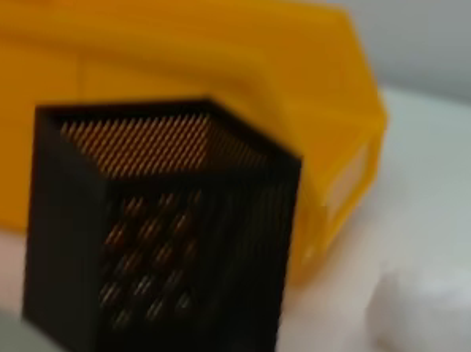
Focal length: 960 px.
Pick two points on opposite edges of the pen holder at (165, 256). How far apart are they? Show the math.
Actual span ~ 9.6 cm
Edge pixels: (23, 270), (283, 289)
Span in pixels = sqrt((283 - 23)**2 + (289 - 270)**2) = 261 px
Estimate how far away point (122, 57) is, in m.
0.435
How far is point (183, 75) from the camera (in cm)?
43.1
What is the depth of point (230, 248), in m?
0.331
